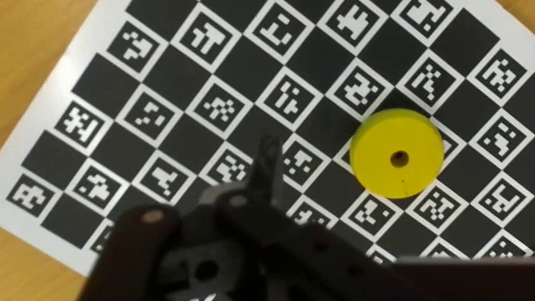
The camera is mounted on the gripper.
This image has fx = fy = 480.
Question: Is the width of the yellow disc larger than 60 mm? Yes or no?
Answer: No

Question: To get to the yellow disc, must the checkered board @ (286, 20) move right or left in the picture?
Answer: right

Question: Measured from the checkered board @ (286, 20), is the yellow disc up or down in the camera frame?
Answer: down

